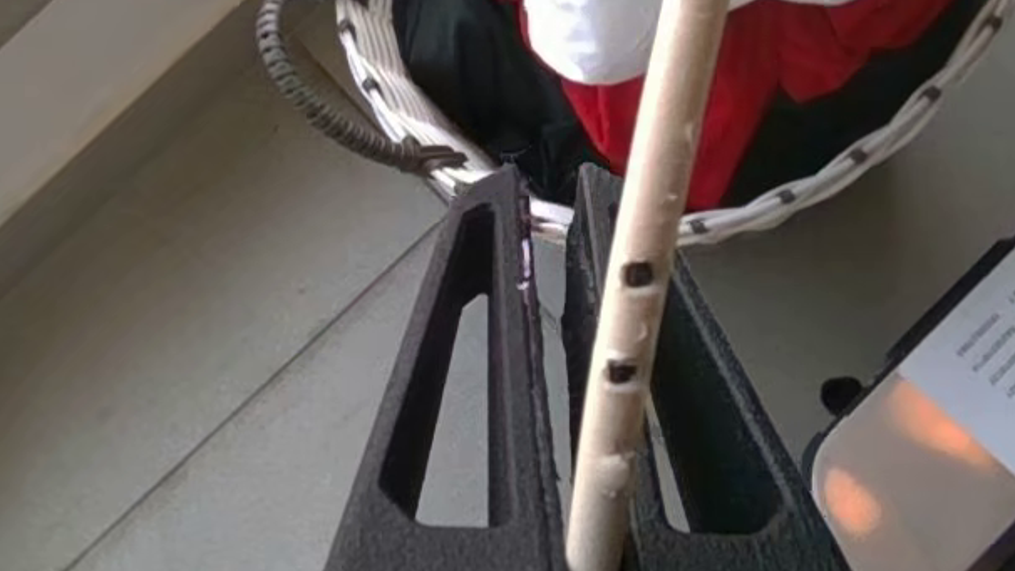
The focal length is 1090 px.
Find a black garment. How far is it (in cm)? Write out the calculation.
Pixel: (809, 129)
Edge pixels: (734, 175), (977, 11)
Span in pixels = √((977 − 734)² + (175 − 11)²) = 293 px
True span ≈ 14.0 cm
Depth = focal length × true span ÷ span in pixels = 1090 × 14.0 ÷ 293 = 52.1 cm
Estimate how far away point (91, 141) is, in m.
0.948
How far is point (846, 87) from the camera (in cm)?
54.6
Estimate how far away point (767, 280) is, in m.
0.842
